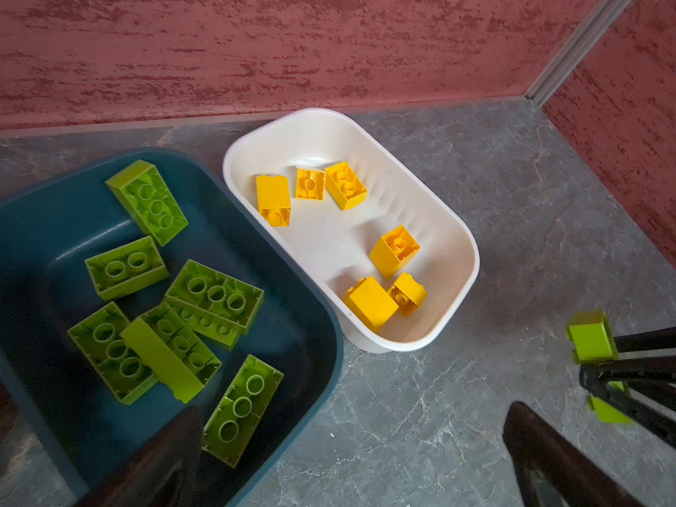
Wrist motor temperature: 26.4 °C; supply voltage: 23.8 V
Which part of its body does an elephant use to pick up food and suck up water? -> An elephant uses its trunk.
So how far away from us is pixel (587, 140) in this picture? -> 59.8 centimetres
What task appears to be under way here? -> Toy building bricks seem to be getting sorted into containers by colour.
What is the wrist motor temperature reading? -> 26.4 °C
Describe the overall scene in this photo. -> A dark teal tub holding green toy bricks sits beside a smaller white tub holding yellow ones. Both rest on a grey marbled surface in front of reddish, streaky panels. At the right, dark fingers are next to some more green bricks, and blurry dark gripper parts show along the bottom edge.
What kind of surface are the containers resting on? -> A grey, marble-patterned surface
